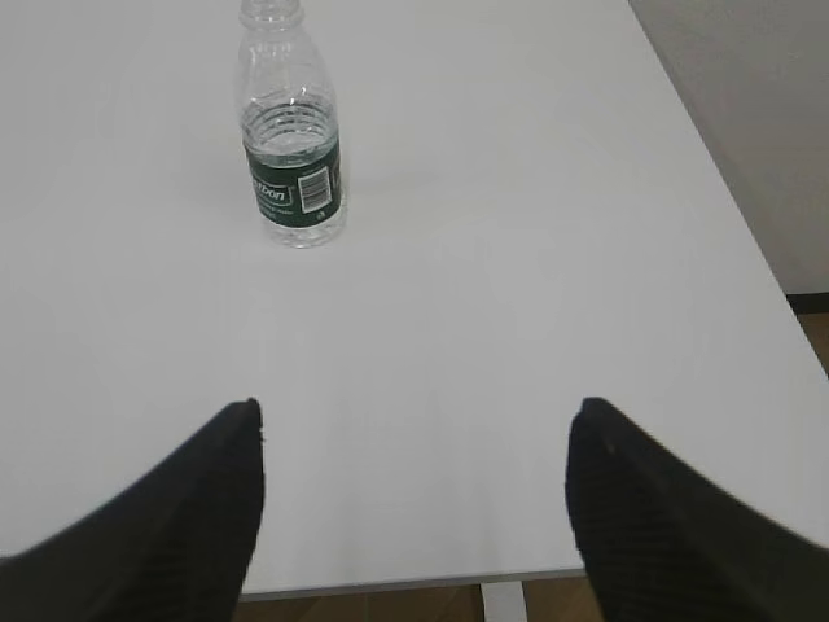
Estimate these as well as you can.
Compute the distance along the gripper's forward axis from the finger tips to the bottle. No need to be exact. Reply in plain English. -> 29 cm or so.
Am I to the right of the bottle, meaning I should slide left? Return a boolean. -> True
